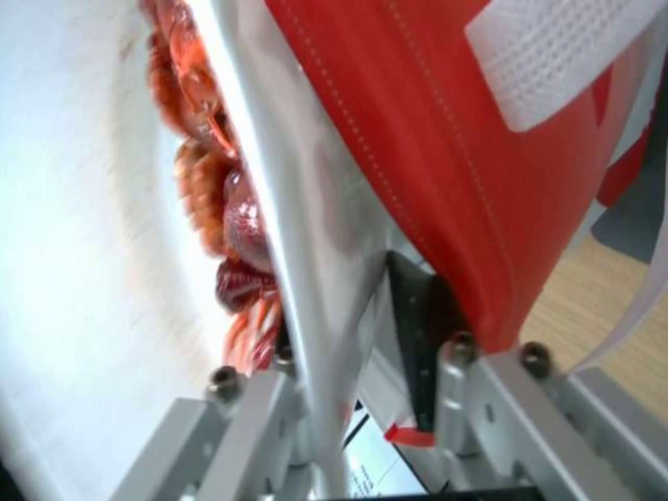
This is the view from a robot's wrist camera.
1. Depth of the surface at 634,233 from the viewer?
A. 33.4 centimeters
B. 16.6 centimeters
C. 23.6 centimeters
A. 33.4 centimeters
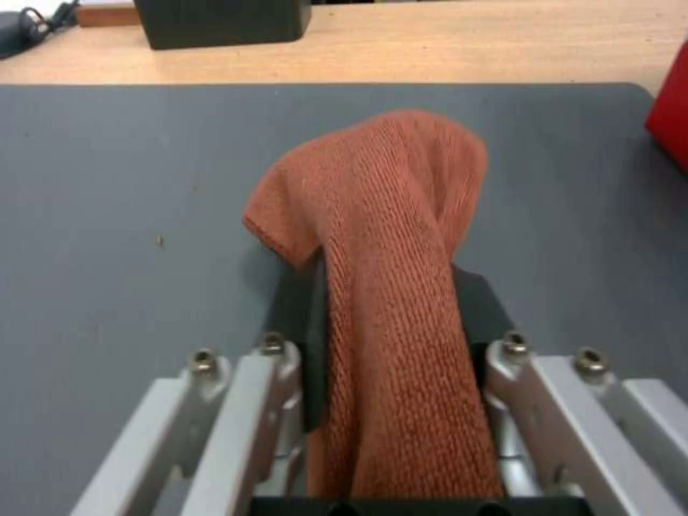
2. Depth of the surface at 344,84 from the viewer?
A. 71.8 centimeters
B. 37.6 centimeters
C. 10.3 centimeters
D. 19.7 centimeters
B. 37.6 centimeters
